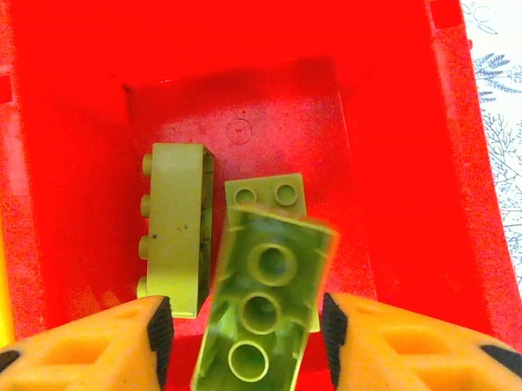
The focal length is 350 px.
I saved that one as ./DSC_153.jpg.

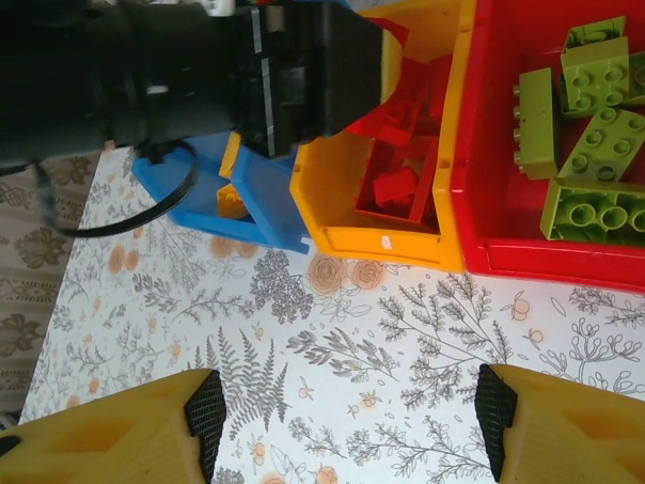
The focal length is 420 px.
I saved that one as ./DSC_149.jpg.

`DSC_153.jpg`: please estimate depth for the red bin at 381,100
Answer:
about 117 mm
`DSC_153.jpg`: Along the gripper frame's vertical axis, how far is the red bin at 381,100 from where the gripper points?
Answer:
up: 47 mm
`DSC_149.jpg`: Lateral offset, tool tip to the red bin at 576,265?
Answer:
right: 125 mm
